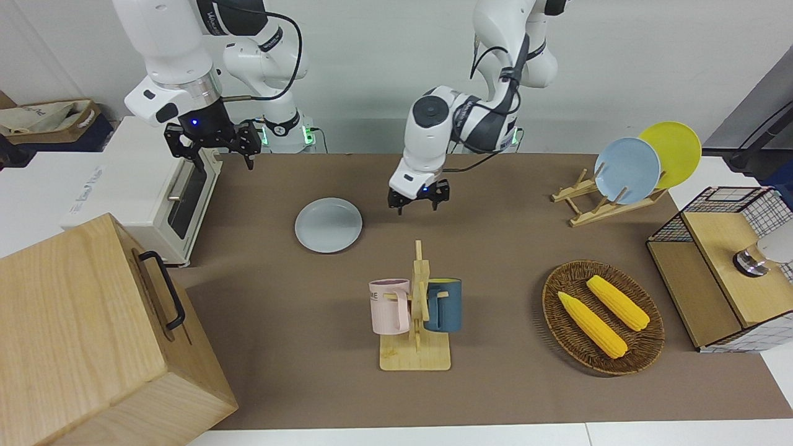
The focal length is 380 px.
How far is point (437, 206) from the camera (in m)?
0.987
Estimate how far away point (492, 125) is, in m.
0.731
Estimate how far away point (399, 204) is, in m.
0.938
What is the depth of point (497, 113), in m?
0.737
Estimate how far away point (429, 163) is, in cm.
77.4
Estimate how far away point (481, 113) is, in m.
0.740
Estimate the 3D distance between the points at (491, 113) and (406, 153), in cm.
18.6
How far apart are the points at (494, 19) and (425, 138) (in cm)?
28.7
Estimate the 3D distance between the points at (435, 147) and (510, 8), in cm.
31.3
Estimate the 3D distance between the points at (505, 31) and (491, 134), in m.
0.210
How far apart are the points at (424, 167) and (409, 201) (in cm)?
15.8
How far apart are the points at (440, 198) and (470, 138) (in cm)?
22.9
